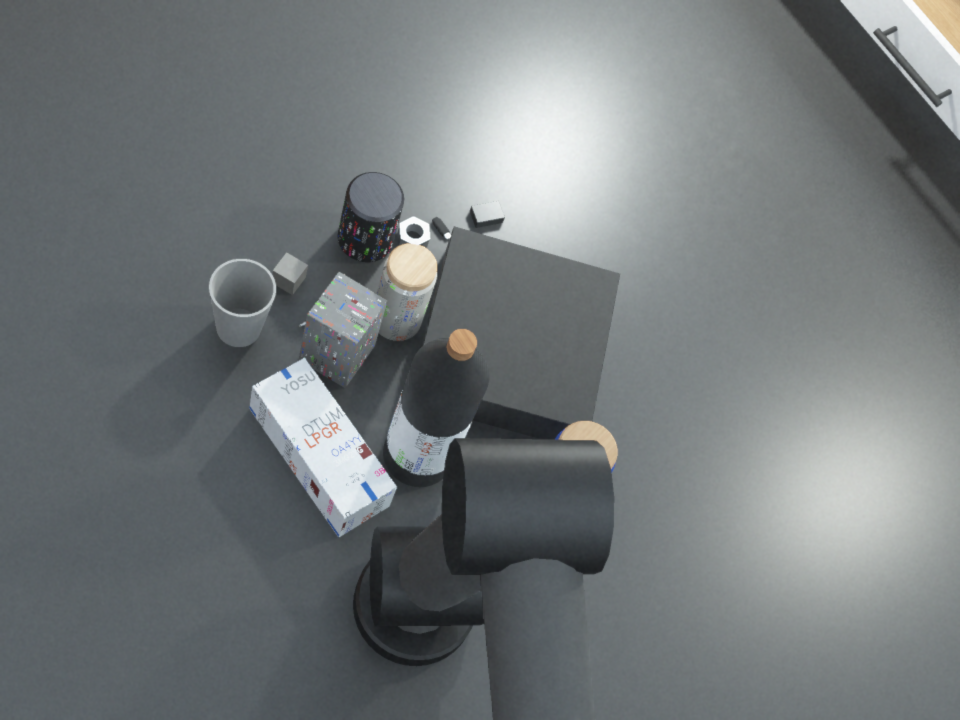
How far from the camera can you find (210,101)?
2.019m

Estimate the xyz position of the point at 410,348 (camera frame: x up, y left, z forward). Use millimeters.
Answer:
(15, 89, 1911)

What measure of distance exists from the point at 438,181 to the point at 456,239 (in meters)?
0.143

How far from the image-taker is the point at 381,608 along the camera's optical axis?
1.601 metres

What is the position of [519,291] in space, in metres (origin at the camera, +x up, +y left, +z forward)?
(0.088, -0.051, 1.907)

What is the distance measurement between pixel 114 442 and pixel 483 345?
1.522ft

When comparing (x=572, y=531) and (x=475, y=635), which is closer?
(x=572, y=531)

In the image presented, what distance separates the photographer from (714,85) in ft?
7.221

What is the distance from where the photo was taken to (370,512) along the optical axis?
1.775 metres

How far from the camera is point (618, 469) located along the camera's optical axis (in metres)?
1.892

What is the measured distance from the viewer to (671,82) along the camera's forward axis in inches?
86.13

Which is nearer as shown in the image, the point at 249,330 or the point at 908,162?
the point at 249,330

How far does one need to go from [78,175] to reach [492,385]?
0.607 metres

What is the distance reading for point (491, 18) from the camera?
2.176m

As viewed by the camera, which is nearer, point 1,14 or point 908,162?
point 1,14

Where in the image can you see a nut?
(414, 227)

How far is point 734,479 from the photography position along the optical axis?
191.7cm

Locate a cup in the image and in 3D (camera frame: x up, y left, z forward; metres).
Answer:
[241, 297], at (0.078, 0.299, 1.865)

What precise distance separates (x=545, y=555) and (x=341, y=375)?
0.722 meters
